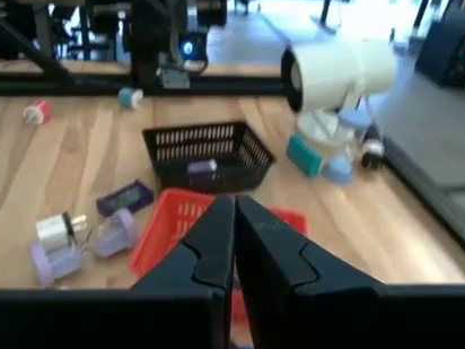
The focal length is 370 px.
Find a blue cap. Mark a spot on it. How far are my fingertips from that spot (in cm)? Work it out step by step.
Where the fingertips would meet: at (241, 214), depth ≈ 10.9 cm
Blue cap: at (336, 172), depth ≈ 51.8 cm
Forward = object depth - fingertip depth = 51.8 - 10.9 = 40.9 cm
Right of the fingertips ≈ 17.5 cm
Down from the fingertips ≈ 1.1 cm
Straight-line distance = sqrt(forward^2 + right^2 + down^2) = sqrt(40.9^2 + 17.5^2 + 1.1^2) = 44.5 cm
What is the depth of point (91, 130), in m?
0.597
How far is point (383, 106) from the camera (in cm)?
263.3
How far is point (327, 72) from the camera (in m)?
0.537
